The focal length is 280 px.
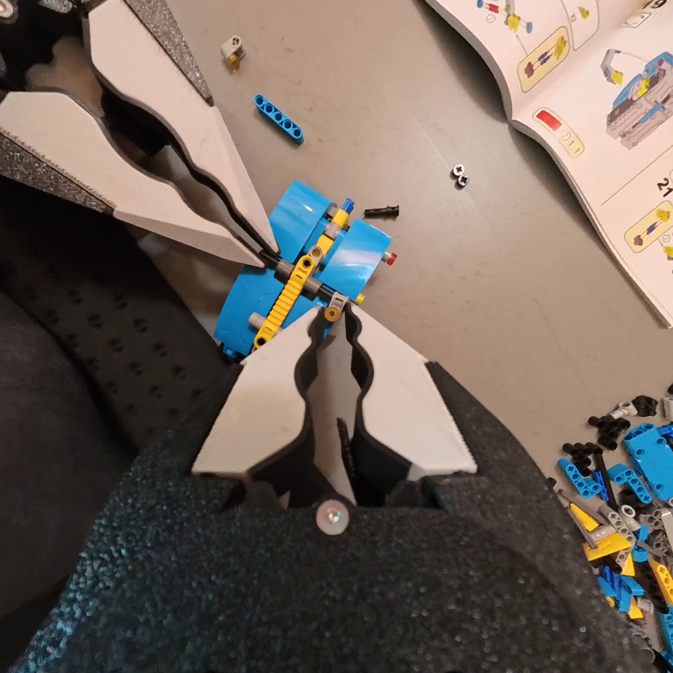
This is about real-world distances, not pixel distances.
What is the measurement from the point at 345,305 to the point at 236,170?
0.08m

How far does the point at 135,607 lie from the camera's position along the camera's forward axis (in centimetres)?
4.1

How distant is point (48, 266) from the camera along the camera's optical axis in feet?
0.64

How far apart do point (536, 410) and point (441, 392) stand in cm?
18.4

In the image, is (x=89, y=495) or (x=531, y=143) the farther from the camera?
(x=531, y=143)

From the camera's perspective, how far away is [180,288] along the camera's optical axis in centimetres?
21.3

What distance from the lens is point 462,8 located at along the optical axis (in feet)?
0.57

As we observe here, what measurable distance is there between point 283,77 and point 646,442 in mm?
366

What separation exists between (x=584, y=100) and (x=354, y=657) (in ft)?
0.92

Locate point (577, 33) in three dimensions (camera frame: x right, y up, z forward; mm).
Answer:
(148, 185, 173)

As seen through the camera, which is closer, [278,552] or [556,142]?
[278,552]

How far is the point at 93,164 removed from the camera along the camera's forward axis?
108 mm

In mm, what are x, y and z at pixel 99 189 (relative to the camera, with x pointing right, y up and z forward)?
(-92, 58, 110)

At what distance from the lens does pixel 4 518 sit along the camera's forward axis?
4.89 inches

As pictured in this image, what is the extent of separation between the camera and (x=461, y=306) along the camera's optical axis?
208 millimetres

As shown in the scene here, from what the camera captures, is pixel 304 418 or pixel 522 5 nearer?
pixel 304 418

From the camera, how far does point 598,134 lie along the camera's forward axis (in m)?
0.18
